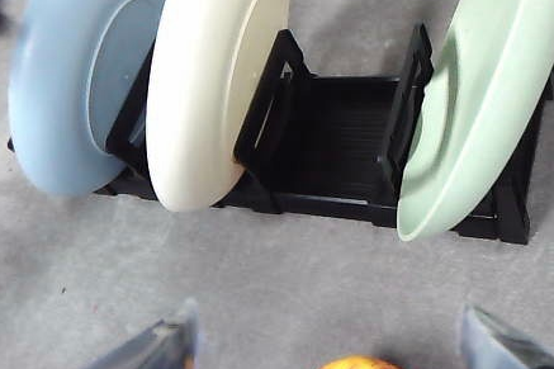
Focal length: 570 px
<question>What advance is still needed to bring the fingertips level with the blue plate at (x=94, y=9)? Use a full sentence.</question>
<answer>The remaining forward travel before the fingers are even with the blue plate at (x=94, y=9) is 26.4 centimetres.</answer>
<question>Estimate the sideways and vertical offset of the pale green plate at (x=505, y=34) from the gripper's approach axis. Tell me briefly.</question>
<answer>You'd move 6.6 centimetres right and 5.6 centimetres up.</answer>
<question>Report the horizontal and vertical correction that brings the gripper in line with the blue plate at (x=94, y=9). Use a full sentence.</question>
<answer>Getting the TCP in line with the blue plate at (x=94, y=9) takes 14.6 centimetres left and 6.0 centimetres up.</answer>
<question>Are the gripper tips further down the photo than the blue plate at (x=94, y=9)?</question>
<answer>Yes.</answer>
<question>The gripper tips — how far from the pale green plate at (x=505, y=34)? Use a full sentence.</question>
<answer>From the fingertips, the distance to the pale green plate at (x=505, y=34) comes to 13.9 centimetres.</answer>
